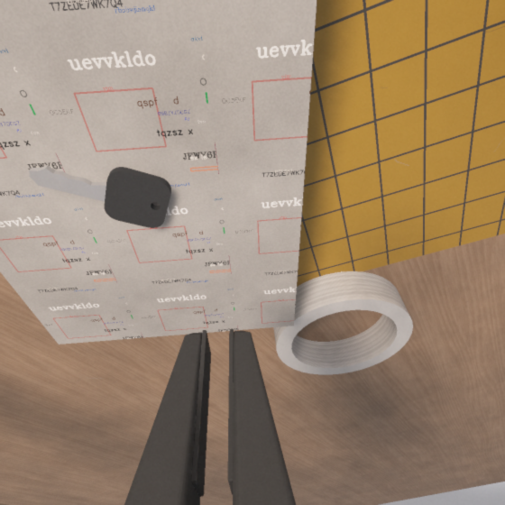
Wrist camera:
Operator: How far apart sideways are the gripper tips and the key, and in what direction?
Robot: 1.6 inches to the left to line up with the key.
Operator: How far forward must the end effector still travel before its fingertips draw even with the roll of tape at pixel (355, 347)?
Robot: 3.3 inches.
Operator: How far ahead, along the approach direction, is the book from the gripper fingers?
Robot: Approximately 2.4 inches.
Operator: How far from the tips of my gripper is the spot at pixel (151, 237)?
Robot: Distance is 2.7 inches.
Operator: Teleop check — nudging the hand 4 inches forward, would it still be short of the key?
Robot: No
